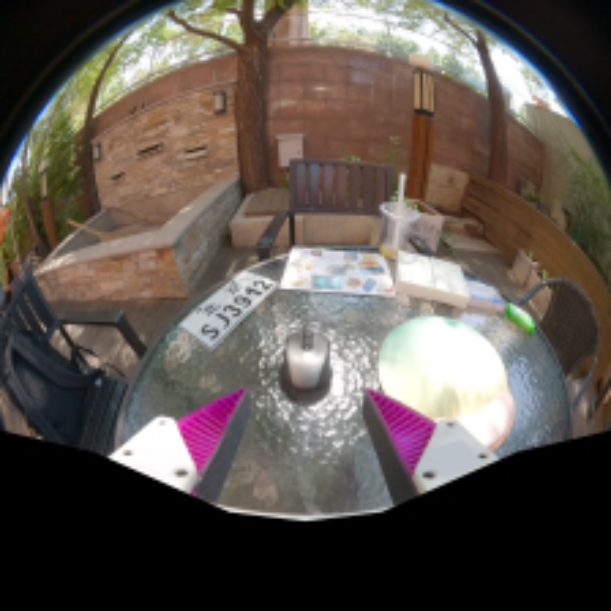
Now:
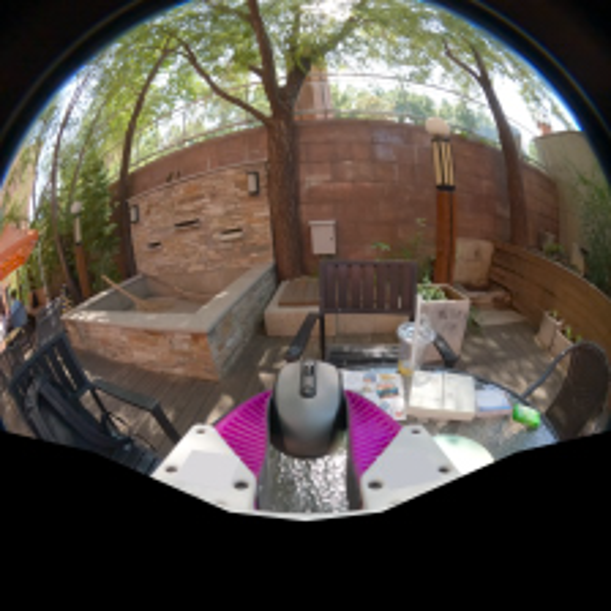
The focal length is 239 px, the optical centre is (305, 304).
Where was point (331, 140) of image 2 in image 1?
[305, 63]
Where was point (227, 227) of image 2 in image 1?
[191, 146]
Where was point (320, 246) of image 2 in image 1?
[287, 159]
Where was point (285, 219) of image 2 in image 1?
[251, 133]
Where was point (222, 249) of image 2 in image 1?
[186, 168]
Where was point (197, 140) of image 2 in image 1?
[164, 73]
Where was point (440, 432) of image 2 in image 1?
[435, 313]
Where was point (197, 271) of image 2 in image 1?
[160, 194]
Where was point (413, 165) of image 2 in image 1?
[390, 91]
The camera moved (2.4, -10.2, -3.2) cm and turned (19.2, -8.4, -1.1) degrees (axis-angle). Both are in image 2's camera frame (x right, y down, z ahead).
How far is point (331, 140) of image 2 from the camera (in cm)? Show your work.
Match in image 1: (305, 63)
Lens distortion: too large to triangulate
Estimated depth ≈ 267.1 cm
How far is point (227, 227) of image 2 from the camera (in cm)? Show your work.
Match in image 1: (191, 146)
Lens distortion: too large to triangulate
Estimated depth ≈ 310.7 cm
